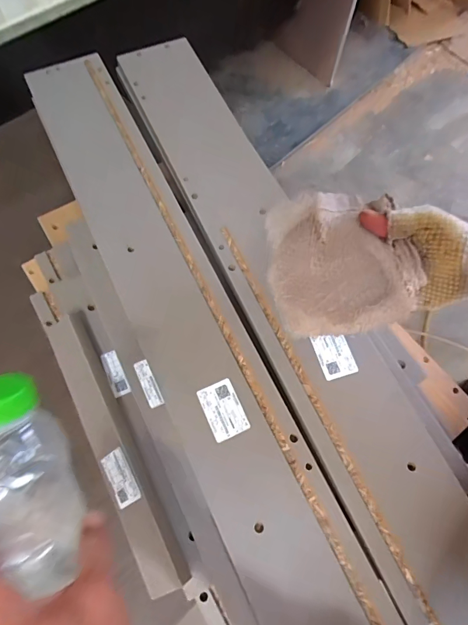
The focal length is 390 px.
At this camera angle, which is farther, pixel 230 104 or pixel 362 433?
pixel 230 104

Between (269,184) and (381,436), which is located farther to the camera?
(269,184)

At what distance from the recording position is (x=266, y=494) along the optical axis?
40.4 cm

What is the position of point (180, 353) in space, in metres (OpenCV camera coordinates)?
(-0.063, 0.047, 0.455)

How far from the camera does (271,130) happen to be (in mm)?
1443

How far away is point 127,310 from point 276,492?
26.3cm

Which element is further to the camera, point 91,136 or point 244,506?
point 91,136

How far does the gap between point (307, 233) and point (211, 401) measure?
20.9 centimetres

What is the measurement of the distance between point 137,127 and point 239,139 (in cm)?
15.3

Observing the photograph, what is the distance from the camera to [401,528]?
39.7 centimetres

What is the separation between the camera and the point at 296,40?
158.9 cm

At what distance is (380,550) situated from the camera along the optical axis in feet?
1.28

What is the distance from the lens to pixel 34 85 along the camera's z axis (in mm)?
586

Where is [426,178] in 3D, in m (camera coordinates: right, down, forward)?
(0.705, -0.491, 1.424)

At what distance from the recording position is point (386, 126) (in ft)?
5.22

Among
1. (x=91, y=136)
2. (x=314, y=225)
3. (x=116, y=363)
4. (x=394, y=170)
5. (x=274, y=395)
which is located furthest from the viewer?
(x=394, y=170)

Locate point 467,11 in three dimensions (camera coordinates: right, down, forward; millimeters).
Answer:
(1046, -1343, 1739)

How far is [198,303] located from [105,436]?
0.623 ft

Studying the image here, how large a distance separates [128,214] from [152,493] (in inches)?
13.72

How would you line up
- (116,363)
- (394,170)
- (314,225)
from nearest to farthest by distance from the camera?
(314,225) → (116,363) → (394,170)

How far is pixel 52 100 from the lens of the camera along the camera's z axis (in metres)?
0.58

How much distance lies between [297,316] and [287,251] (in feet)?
0.23

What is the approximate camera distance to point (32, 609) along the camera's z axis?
262 mm
